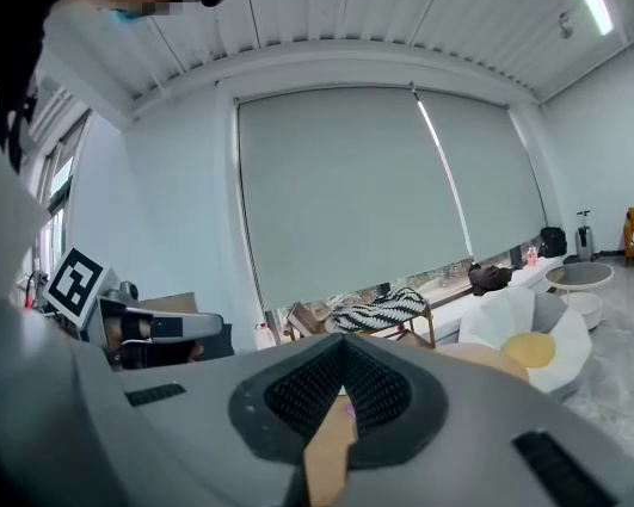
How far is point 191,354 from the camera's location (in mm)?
179

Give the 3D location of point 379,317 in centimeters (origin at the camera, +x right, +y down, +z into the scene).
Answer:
(26.4, 28.4, 72.6)

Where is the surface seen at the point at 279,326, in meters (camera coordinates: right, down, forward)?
(-0.314, 0.600, 1.440)

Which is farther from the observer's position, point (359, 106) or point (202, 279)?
point (359, 106)

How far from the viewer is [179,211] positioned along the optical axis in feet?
3.666

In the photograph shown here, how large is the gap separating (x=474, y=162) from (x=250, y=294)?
2.291 meters

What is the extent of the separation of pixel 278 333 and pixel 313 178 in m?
1.228

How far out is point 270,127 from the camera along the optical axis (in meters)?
1.309

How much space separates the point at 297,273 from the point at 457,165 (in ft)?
5.610

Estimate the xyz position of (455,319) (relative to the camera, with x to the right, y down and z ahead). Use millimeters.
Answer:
(967, 484, 1013)

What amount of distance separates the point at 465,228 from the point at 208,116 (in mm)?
2341

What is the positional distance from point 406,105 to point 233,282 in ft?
6.871

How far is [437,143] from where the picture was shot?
1254 mm

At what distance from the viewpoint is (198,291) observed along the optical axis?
42.97 inches

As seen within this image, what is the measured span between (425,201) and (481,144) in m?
1.128

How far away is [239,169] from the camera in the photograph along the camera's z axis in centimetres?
131.9

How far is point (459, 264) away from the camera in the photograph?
4.646 ft

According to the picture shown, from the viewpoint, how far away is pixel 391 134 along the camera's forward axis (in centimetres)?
126.9

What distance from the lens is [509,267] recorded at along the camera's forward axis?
1326 millimetres

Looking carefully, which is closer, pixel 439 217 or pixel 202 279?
pixel 202 279

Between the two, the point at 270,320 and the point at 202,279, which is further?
the point at 270,320
